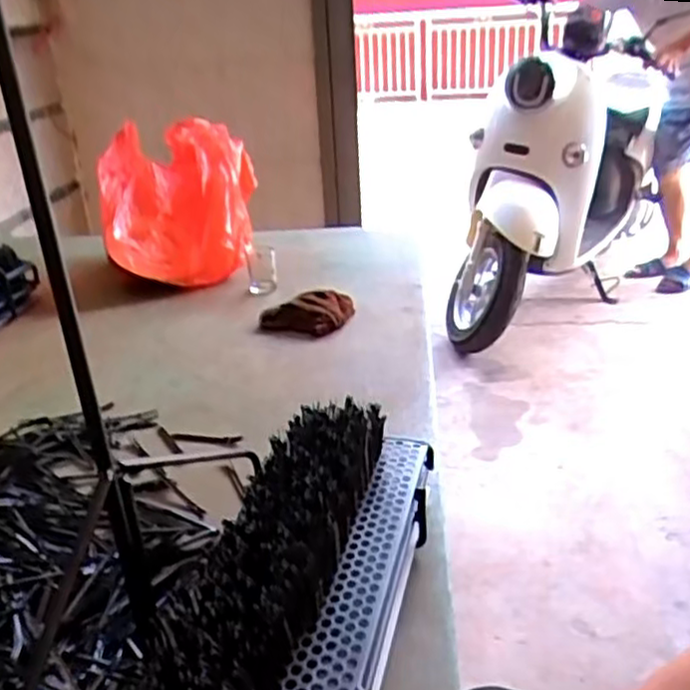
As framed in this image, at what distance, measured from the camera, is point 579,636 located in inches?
50.43

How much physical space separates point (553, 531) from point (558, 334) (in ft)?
2.91

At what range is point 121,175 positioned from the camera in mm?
1289

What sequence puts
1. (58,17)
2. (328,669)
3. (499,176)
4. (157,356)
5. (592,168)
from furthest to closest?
1. (592,168)
2. (499,176)
3. (58,17)
4. (157,356)
5. (328,669)

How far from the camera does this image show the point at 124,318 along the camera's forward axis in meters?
1.17

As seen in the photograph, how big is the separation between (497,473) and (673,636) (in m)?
0.52

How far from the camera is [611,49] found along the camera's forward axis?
248.3cm

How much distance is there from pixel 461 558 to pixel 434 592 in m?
0.86

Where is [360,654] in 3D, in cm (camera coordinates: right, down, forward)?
(1.1, 21.1, 50.1)

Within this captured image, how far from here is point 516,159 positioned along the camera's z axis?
75.93 inches

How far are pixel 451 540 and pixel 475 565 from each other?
8.0 cm

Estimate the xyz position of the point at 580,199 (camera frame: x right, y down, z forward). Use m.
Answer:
(0.761, -0.468, 2.375)

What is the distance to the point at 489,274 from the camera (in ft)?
7.12

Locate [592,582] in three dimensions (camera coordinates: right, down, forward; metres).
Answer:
(0.469, 0.450, 1.393)

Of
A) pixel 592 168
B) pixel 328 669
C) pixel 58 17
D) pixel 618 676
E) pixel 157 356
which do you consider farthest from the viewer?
pixel 592 168

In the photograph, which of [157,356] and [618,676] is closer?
[157,356]

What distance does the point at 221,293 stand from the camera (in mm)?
1279

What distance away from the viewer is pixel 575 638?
127.7 cm

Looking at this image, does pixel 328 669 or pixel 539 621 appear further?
pixel 539 621

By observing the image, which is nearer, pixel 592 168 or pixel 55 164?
pixel 55 164

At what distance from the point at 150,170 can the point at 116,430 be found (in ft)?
1.84

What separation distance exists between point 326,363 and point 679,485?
3.435ft

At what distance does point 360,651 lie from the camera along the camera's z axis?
50.4 cm
